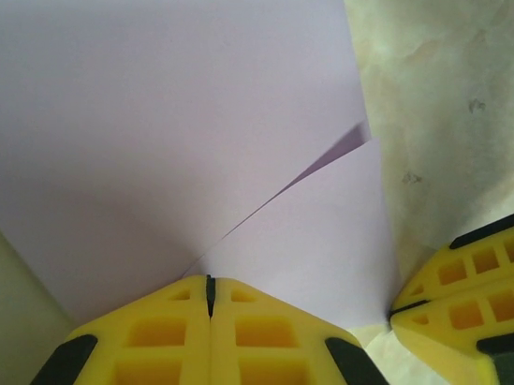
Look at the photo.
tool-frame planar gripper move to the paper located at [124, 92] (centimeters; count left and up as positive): (1.9, 5.1)
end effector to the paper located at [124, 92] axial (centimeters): 0.8
